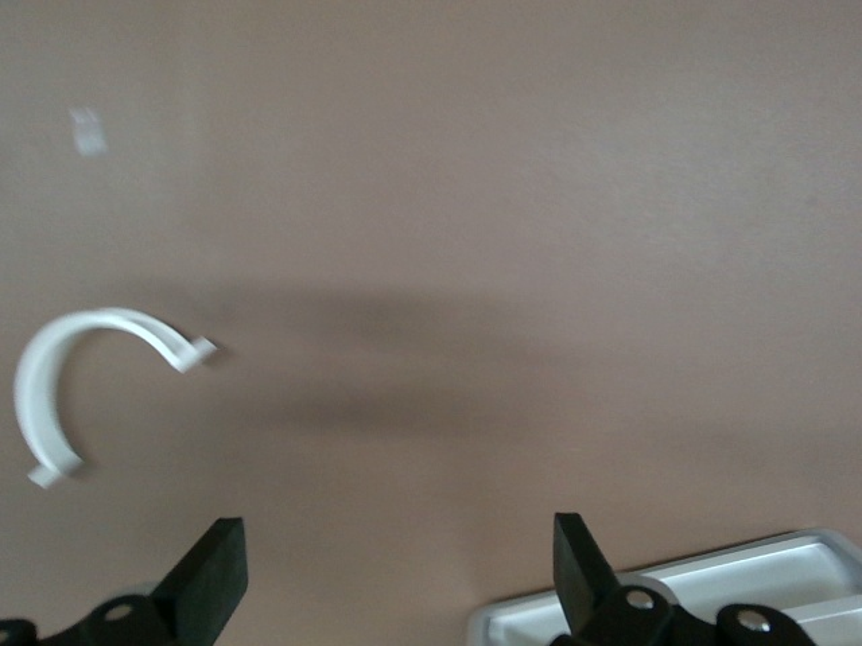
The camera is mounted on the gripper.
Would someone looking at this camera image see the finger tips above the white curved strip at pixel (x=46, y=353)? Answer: no
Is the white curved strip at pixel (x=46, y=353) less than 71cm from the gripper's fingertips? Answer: yes
